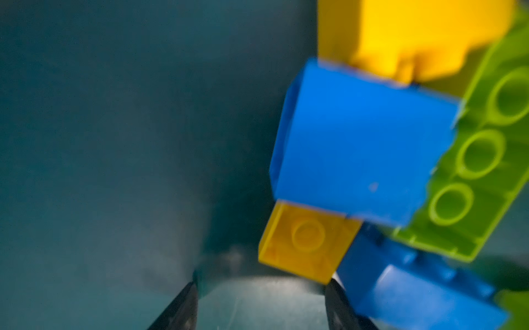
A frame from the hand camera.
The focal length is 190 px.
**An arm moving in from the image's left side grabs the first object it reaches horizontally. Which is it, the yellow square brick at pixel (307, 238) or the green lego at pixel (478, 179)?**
The yellow square brick

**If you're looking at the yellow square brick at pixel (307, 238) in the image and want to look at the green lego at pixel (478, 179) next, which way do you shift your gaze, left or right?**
Right

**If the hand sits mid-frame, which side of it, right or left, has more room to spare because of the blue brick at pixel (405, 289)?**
Left

